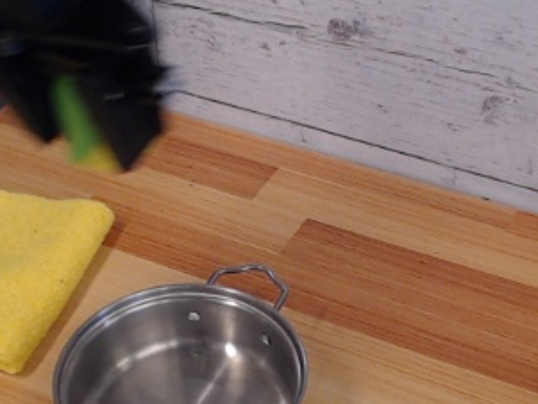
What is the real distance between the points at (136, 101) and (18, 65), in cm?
5.5
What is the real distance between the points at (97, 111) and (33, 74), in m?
0.05
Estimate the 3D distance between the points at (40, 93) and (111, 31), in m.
0.07
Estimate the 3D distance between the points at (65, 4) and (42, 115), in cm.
6.9
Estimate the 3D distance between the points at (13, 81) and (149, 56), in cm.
7.3
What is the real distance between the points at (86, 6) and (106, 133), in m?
0.05
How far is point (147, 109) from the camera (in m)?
0.42
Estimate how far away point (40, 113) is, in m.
0.43
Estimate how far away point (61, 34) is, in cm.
37.1
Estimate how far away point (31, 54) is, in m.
0.40
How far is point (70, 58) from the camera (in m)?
0.39
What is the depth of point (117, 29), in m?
0.37
